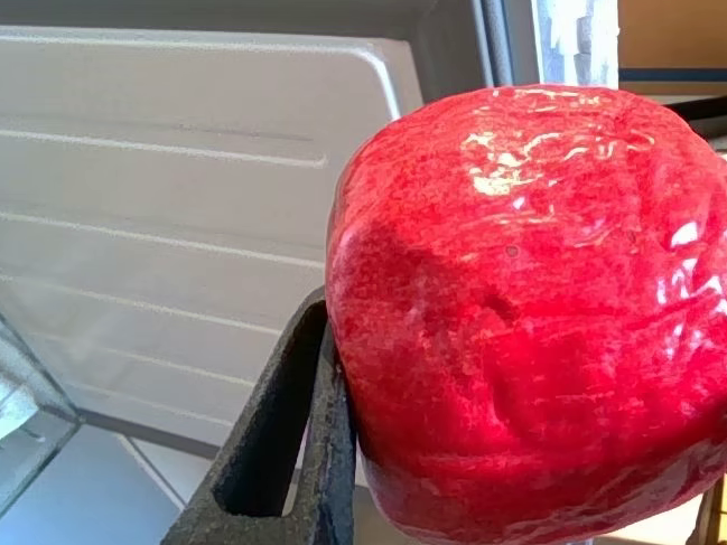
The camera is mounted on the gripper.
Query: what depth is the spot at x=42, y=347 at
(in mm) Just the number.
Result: 530
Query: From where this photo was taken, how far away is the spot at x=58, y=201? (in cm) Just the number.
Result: 38.3
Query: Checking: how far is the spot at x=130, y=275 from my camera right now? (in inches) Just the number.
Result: 15.8
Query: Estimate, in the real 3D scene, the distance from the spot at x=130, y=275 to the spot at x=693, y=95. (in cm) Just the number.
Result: 55.7
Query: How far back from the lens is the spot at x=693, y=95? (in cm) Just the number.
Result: 68.4
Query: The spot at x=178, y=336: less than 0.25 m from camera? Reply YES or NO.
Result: NO
